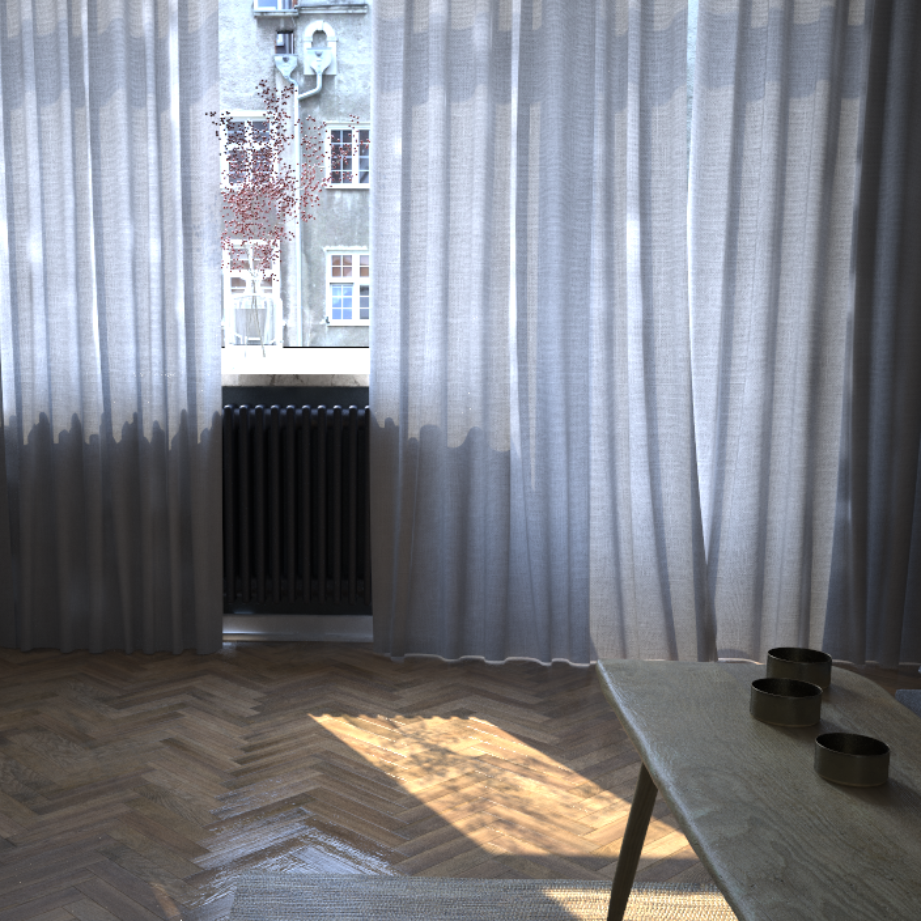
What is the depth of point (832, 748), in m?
1.209
